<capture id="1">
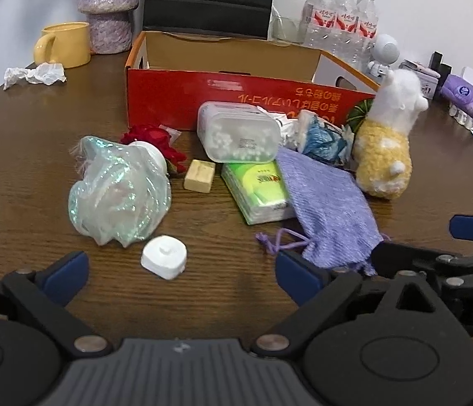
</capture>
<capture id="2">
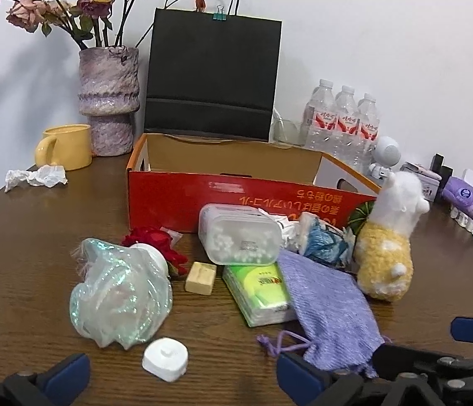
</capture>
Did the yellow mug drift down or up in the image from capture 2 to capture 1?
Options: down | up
up
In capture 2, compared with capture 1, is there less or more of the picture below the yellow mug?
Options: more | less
less
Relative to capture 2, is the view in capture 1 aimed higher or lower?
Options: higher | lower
lower
